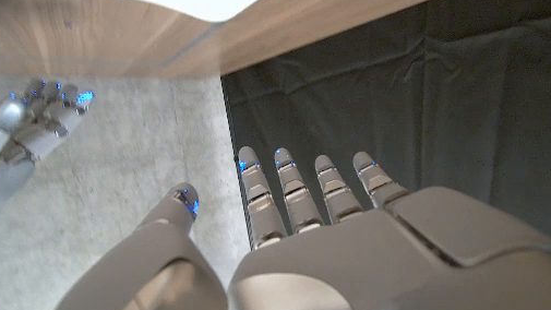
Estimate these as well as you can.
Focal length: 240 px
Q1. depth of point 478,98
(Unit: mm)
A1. 382 mm

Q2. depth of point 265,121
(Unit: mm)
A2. 854 mm

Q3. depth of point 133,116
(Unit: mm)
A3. 901 mm

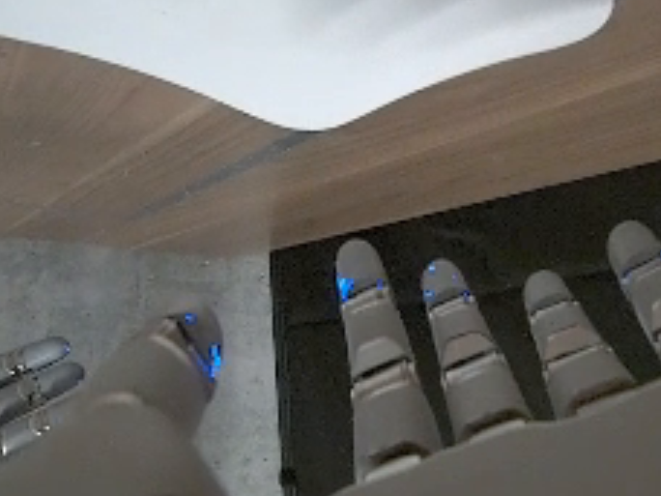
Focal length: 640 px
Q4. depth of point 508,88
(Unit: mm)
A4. 381 mm

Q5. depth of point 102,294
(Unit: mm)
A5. 984 mm

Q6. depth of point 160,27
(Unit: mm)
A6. 293 mm

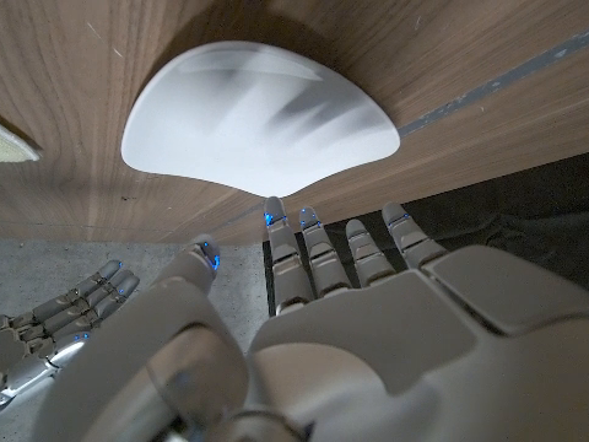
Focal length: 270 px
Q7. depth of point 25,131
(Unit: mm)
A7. 249 mm

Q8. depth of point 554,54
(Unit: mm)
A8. 191 mm

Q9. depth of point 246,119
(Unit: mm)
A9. 217 mm

